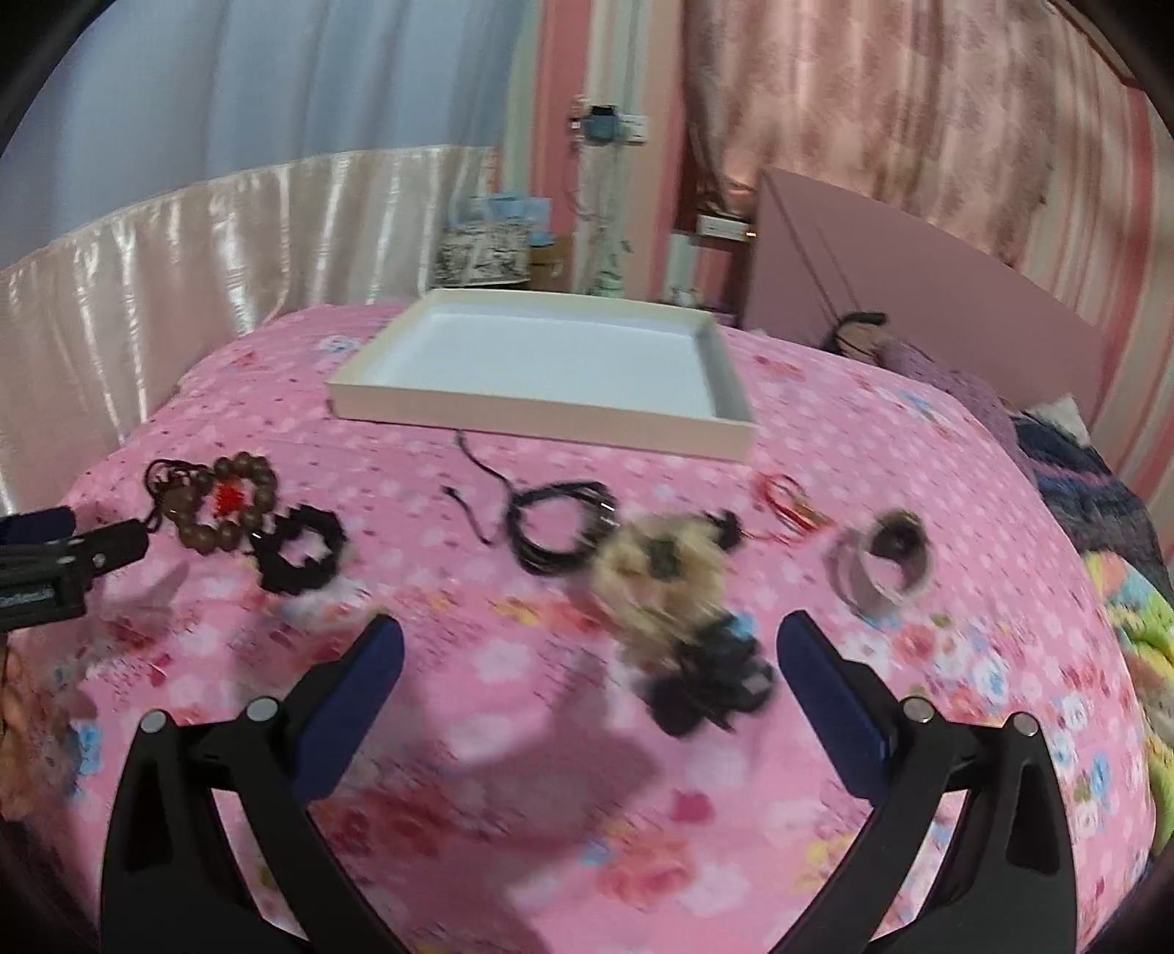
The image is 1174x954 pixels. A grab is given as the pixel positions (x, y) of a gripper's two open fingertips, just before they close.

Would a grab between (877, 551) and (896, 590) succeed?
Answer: No

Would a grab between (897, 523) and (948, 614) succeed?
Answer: No

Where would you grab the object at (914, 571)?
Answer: [[843, 535], [930, 610]]

